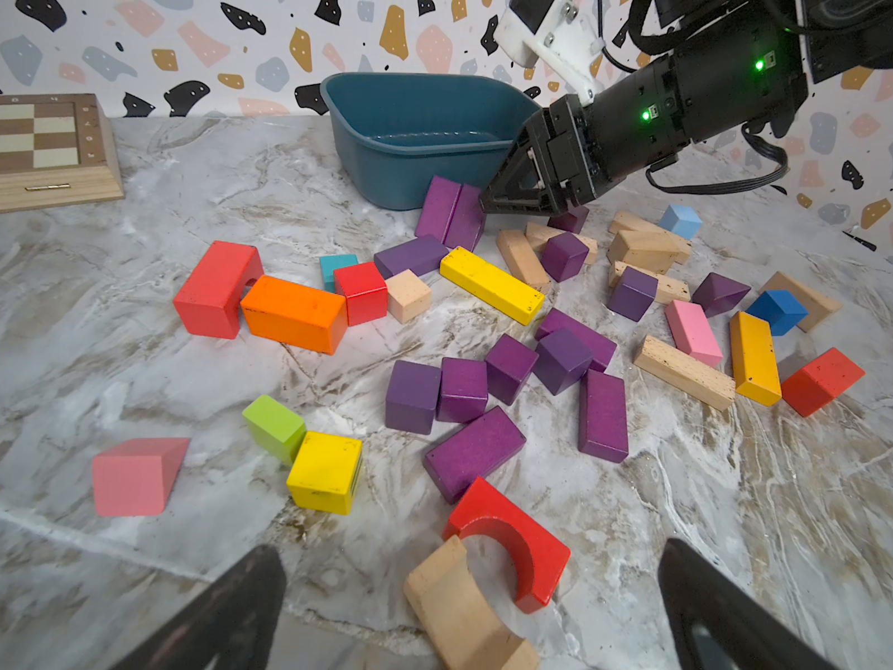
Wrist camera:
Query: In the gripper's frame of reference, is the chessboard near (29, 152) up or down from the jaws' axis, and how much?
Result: It's 8.3 cm up in the gripper's frame.
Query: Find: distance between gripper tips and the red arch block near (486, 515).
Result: Around 9.2 cm, I'd say.
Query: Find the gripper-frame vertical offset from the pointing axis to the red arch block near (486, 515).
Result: Move the gripper 6.3 cm down.
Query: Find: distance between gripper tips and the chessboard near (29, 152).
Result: Around 42.1 cm, I'd say.
